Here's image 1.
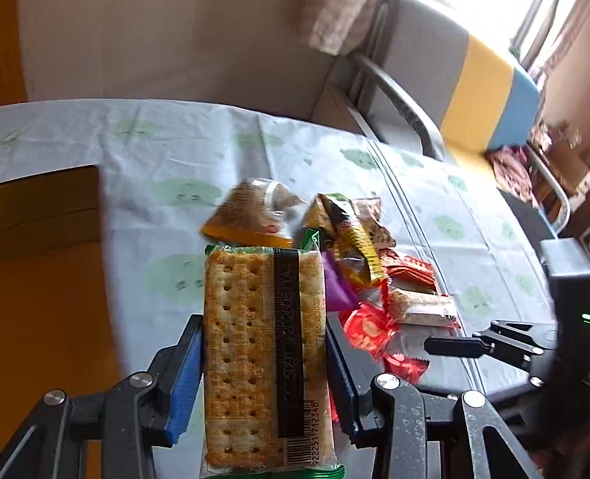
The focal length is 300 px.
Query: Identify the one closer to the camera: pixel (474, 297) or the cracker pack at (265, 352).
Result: cracker pack at (265, 352)
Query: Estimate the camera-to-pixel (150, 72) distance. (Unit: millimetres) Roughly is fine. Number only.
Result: 1031
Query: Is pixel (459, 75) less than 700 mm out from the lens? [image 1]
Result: no
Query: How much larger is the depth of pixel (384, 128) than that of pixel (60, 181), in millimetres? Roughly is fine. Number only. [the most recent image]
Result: 813
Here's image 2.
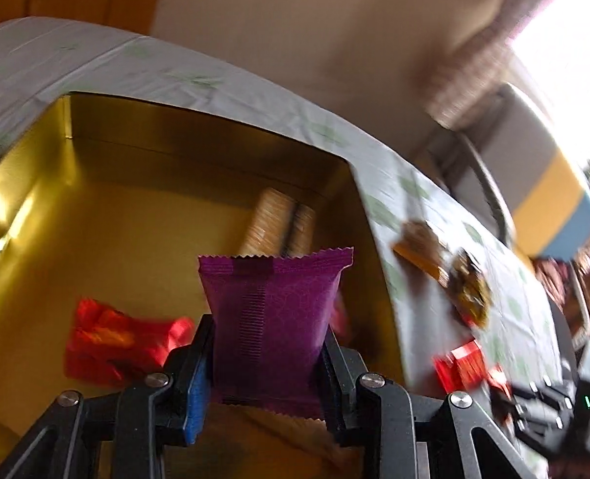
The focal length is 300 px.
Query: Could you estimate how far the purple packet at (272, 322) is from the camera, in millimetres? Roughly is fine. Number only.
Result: 88
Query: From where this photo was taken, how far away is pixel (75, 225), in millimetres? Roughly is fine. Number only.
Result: 174
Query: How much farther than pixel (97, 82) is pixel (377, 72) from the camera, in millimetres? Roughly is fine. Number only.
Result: 848
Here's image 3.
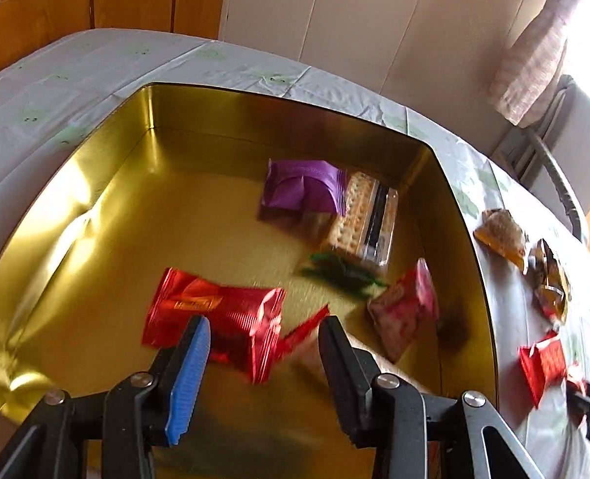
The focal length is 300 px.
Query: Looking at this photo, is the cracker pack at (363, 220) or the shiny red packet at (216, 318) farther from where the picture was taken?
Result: cracker pack
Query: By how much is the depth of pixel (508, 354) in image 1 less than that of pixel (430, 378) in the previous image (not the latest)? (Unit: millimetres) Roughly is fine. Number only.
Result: 54
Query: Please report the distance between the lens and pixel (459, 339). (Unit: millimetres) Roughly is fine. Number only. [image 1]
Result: 235
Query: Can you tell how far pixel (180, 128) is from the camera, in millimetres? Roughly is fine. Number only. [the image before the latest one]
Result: 232
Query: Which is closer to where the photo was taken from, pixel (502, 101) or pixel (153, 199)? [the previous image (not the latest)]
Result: pixel (153, 199)
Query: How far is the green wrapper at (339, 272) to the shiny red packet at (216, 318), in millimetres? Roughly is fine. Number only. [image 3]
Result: 95
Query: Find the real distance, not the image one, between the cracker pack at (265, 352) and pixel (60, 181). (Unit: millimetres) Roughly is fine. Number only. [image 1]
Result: 229
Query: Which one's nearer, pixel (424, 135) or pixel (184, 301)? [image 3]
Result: pixel (184, 301)
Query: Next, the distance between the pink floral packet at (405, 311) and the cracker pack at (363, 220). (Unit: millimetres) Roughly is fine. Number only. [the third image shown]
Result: 75
